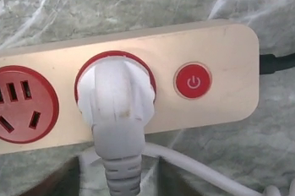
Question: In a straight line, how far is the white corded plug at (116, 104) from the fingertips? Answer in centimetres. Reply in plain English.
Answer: Distance from the fingertips to the white corded plug at (116, 104): 3.5 cm.

